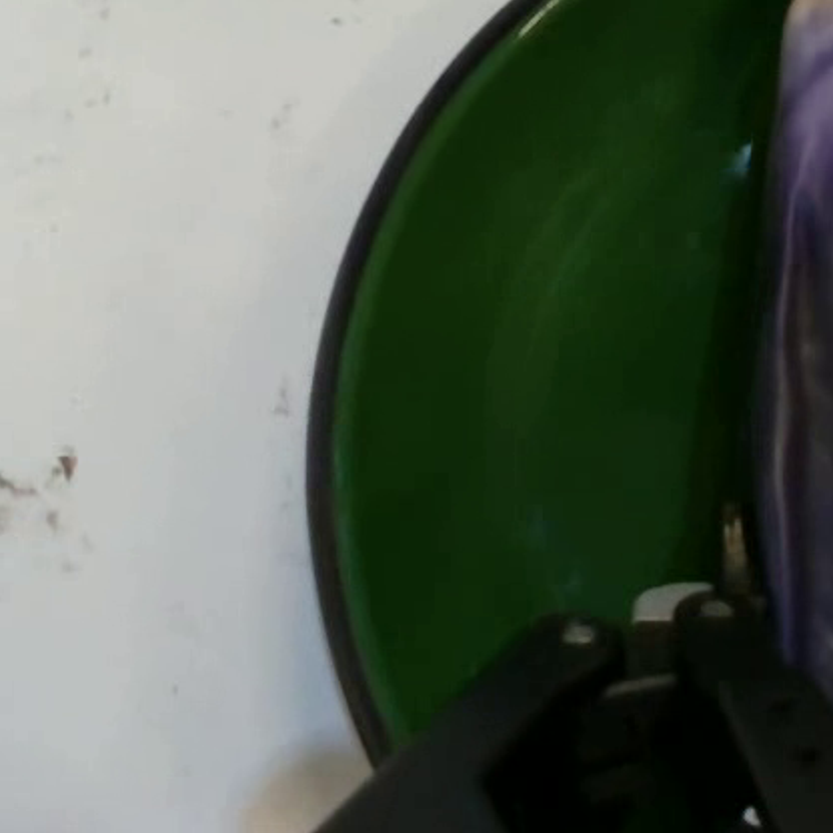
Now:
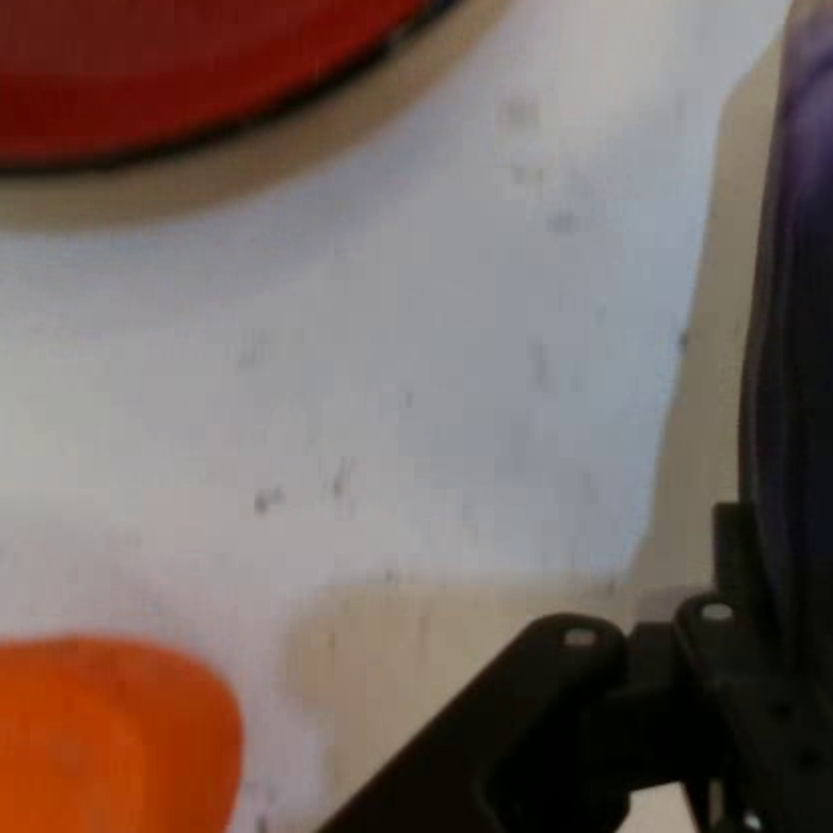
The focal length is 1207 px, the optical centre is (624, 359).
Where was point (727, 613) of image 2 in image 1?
on the gripper
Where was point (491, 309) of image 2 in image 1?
out of view
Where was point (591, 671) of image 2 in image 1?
on the gripper
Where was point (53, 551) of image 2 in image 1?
out of view
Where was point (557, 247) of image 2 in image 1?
out of view
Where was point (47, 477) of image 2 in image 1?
out of view
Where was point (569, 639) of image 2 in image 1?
on the gripper
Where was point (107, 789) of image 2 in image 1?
out of view
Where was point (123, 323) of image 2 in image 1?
out of view
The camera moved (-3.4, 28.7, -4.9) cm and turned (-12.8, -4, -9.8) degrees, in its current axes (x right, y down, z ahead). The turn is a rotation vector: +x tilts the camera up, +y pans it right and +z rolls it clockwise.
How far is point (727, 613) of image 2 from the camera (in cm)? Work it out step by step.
Match in image 1: it moves with the camera, so can't triangulate
Depth ≈ 13.9 cm
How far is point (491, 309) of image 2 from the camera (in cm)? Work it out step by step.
Match in image 1: out of view, so can't triangulate
Depth ≈ 25.9 cm
